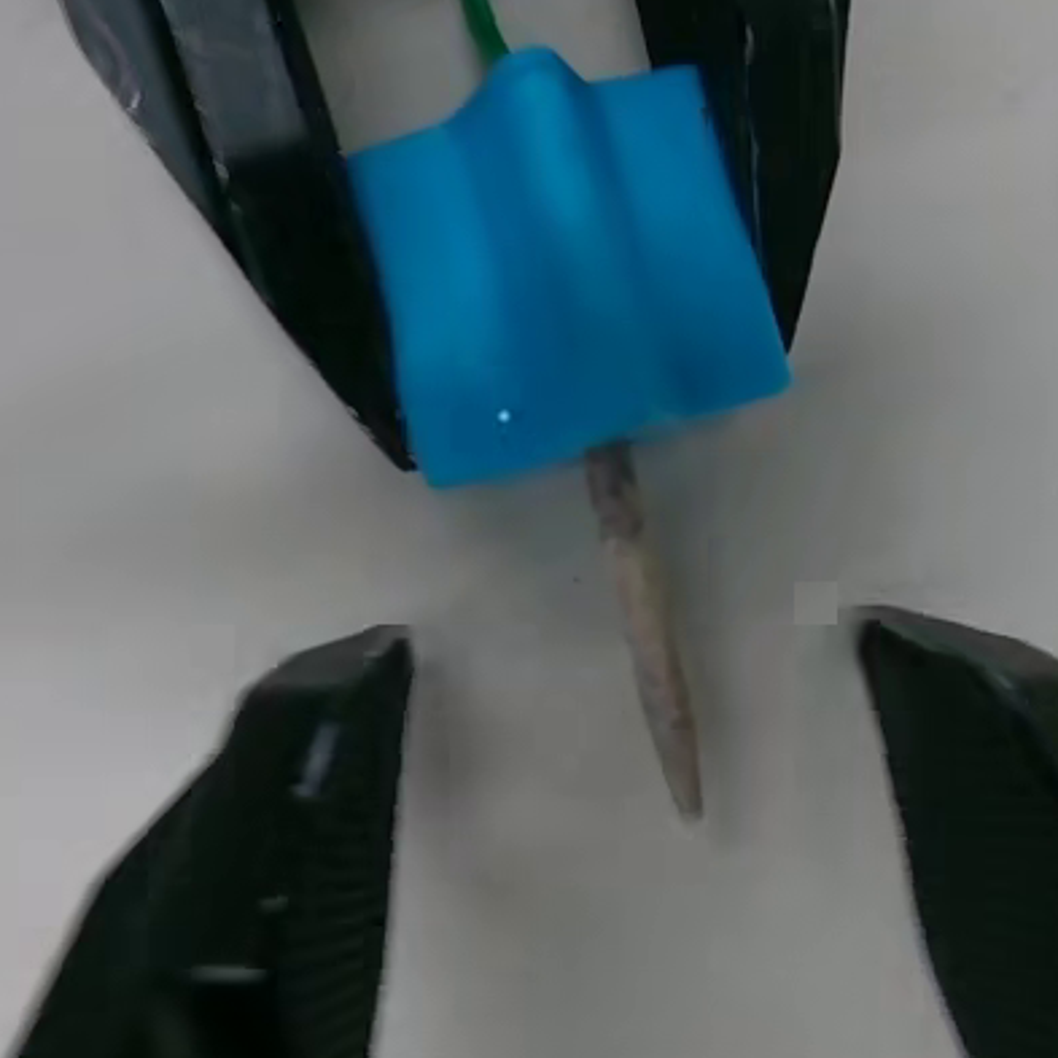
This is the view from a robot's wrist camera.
The width of the blue block is 3.0 cm.
The z-distance from the camera to the blue block is 8.3 cm.
